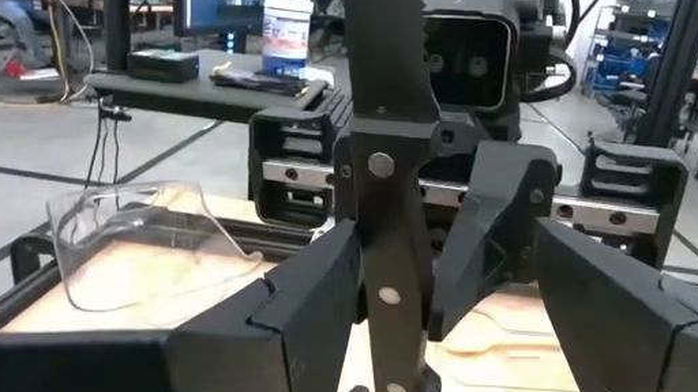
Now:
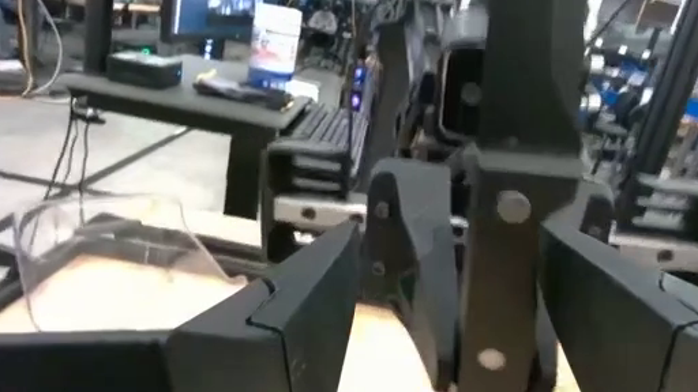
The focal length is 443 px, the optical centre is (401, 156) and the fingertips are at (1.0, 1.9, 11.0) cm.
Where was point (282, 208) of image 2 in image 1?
[269, 170]
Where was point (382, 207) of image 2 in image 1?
[346, 169]
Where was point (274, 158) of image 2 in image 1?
[260, 125]
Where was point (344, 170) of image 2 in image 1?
[323, 136]
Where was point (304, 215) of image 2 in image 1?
[288, 175]
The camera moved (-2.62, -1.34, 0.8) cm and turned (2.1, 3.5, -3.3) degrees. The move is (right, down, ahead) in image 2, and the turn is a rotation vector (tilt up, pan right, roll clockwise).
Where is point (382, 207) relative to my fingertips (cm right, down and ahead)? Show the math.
Match in image 1: (346, 169)
Lens distortion: small
Without the rotation = (346, 169) rotated by (-2.1, -3.5, 3.3) degrees = (317, 181)
Disparity in x = 317 - 382 = -65 px
Pixels from centre = 317 - 401 = -84 px
Depth = (focal length * move right - pixels from centre * move ahead) / disparity = (443 * (-2.62) - (-84) * 0.8) / (-65) = (-1160.66 - (-67.2)) / (-65) = -1093.46 / (-65) = 16.8 cm
Right of the camera = (x - centre x) * depth / focal length = (382 - 401) * 16.8 / 443 = -0.7 cm
Down from the camera = (y - centre y) * depth / focal length = (207 - 156) * 16.8 / 443 = 1.9 cm
From the fingertips = (right, down, depth) - fingertips = (-0.7, 1.9, 16.8) - (1.0, 1.9, 11.0) = (-1.7, 0.0, 5.8) cm
Between the fingers? no
